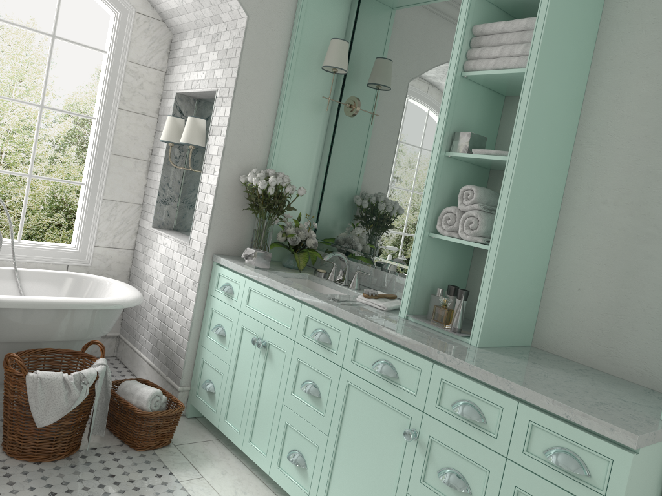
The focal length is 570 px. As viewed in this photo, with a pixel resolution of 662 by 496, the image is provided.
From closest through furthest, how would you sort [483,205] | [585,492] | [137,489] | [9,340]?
[585,492] → [483,205] → [137,489] → [9,340]

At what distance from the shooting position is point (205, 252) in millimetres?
3869

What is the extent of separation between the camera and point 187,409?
12.9ft

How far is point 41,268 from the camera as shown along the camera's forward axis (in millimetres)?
4372

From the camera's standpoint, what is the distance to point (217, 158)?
3.87m

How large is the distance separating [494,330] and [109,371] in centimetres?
217

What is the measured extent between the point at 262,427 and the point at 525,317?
5.19ft

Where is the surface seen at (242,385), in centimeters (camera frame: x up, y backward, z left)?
(-98, -346, 54)

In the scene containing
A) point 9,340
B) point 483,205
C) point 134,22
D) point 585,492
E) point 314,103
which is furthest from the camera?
point 134,22

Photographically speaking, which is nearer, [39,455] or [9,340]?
[39,455]

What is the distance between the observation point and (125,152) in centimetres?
463

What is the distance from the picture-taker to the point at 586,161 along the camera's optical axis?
8.94 ft

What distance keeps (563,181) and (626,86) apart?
1.66 ft

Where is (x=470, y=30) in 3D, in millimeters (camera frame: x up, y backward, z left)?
(969, -2860, -699)

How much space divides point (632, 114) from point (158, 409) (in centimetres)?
299

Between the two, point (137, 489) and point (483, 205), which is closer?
point (483, 205)

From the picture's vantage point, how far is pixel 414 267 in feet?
9.49

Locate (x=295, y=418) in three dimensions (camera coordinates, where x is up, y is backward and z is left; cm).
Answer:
(-103, -302, 19)

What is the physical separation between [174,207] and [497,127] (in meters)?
2.70

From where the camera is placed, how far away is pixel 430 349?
2.39 metres

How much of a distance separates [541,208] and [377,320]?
3.07 ft

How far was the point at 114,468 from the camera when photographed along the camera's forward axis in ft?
10.2
